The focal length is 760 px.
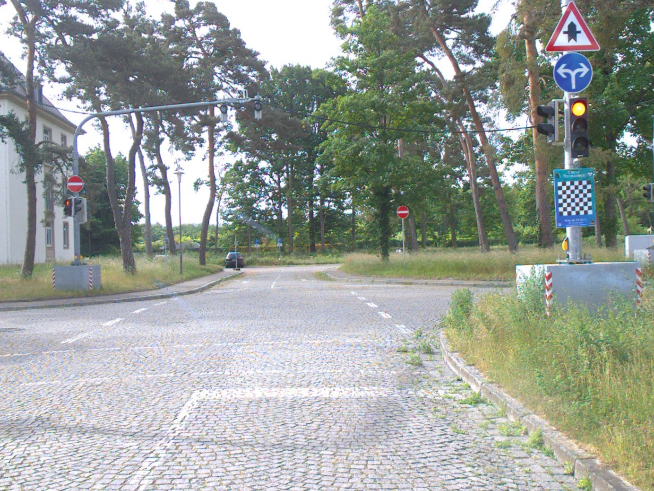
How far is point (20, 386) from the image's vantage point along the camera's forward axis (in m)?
9.34

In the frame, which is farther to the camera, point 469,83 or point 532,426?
point 469,83

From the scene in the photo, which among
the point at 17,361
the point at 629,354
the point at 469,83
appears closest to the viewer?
the point at 629,354

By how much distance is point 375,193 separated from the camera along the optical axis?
4244 centimetres

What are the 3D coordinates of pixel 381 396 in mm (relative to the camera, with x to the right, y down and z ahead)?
(571, 1502, 7999)

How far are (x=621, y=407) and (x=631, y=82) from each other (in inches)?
1490

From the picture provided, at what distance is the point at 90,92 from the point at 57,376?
70.3 feet

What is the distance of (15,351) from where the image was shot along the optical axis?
1290 cm

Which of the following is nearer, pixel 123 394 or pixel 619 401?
pixel 619 401

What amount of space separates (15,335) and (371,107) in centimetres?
2734

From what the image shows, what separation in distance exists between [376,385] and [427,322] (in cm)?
691

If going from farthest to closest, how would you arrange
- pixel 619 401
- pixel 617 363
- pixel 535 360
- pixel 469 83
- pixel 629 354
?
pixel 469 83 > pixel 535 360 > pixel 629 354 > pixel 617 363 > pixel 619 401

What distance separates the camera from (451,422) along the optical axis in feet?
22.7

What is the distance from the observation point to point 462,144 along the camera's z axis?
70463mm

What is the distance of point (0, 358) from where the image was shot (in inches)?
477

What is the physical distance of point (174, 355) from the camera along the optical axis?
11.4m

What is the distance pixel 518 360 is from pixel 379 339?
4528 mm

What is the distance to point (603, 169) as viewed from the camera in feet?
134

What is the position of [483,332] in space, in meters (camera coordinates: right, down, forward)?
(2.09, 1.10, 10.22)

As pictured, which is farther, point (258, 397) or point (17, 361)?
point (17, 361)

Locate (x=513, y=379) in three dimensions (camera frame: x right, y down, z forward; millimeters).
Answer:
(1915, 1310, 7868)

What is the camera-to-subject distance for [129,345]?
42.3ft

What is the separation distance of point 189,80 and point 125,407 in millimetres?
27162
